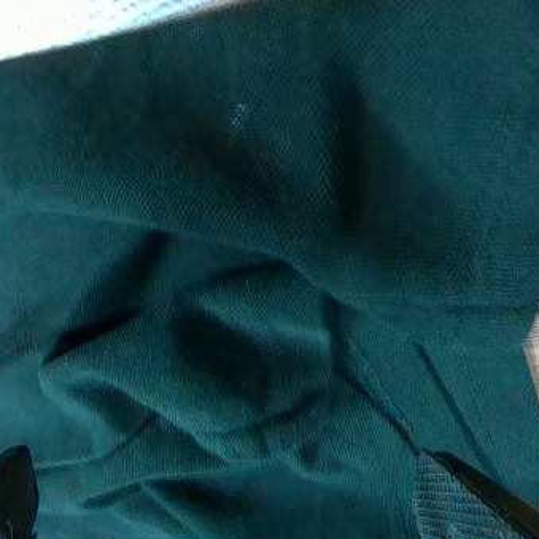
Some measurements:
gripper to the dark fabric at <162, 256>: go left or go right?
left
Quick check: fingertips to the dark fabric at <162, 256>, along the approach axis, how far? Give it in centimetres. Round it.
8 cm
